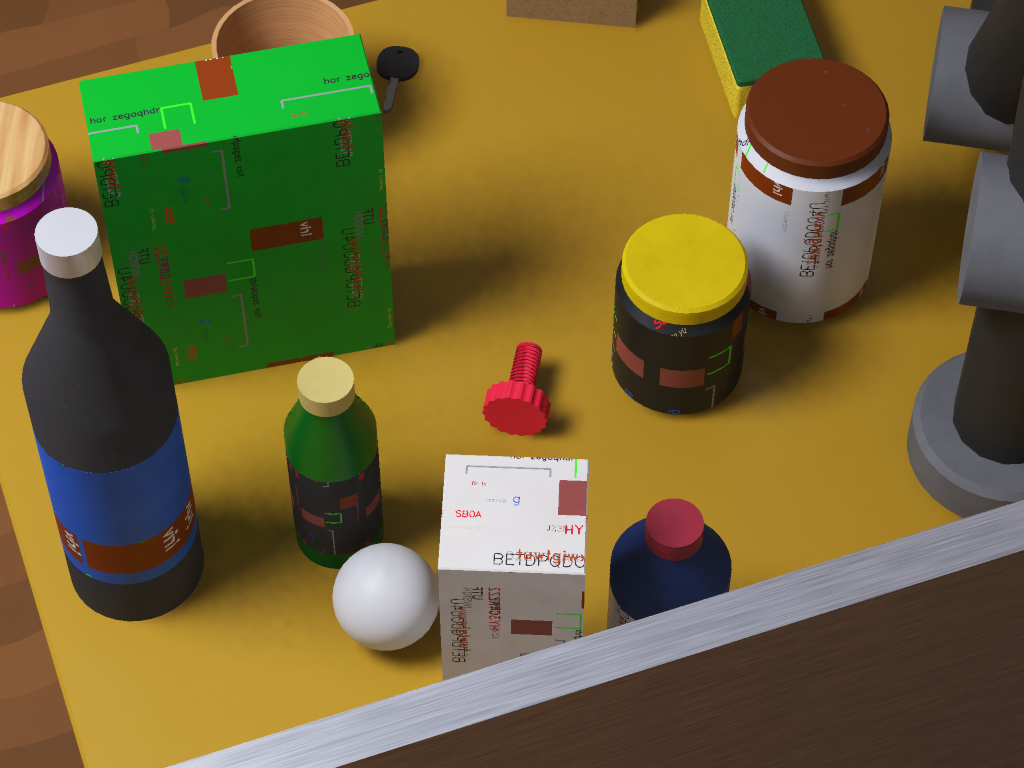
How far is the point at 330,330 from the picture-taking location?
1602 millimetres

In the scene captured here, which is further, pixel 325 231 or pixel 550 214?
pixel 550 214

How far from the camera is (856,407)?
160.2 centimetres

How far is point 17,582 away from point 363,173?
36.65 inches

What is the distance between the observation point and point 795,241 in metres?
1.569

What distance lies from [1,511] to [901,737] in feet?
4.573

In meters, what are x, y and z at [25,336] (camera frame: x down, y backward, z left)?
(-0.029, -1.633, 0.293)

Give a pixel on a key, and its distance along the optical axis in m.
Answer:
(396,69), 1.753 m

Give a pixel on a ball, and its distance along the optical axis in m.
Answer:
[386,596], 1.463 m

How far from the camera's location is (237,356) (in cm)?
160.2

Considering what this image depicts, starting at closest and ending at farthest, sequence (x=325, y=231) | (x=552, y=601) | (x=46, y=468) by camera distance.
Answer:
1. (x=552, y=601)
2. (x=46, y=468)
3. (x=325, y=231)

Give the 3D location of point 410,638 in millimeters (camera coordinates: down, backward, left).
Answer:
(139, -1478, 55)

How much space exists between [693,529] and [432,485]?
0.743 ft

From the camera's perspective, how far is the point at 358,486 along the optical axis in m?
1.477

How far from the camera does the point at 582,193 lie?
1.697m

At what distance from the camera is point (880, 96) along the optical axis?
1545mm

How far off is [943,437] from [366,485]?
0.333 meters

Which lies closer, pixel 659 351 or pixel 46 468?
pixel 46 468

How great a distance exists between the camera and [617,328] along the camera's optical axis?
156.9cm
